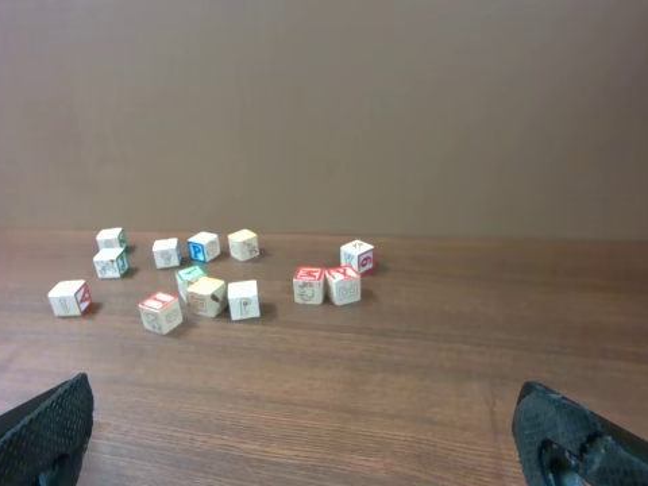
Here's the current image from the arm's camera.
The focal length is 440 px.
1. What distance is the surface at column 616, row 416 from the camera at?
12.8 in, roughly.
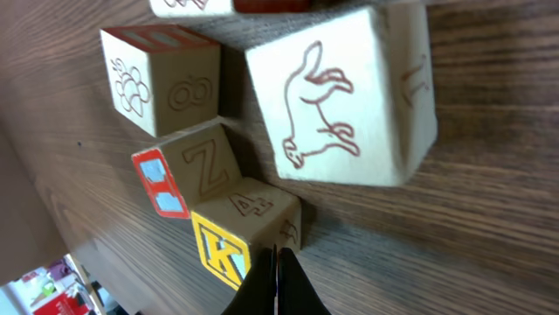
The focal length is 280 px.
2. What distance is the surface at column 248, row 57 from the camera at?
2.3 in, roughly.
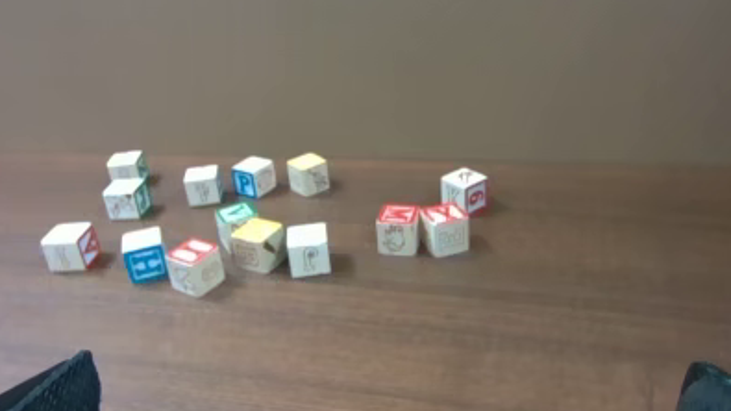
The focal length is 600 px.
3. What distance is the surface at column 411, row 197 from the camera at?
22.3 in, roughly.
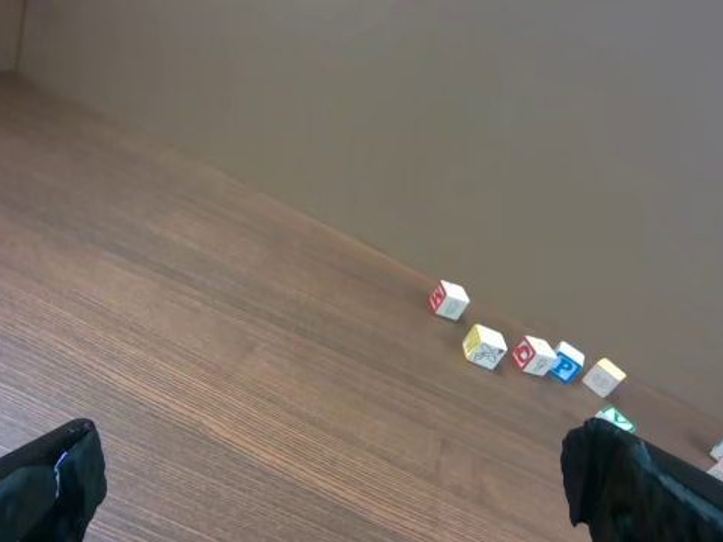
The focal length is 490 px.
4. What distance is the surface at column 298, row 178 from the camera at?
24.2 in, roughly.
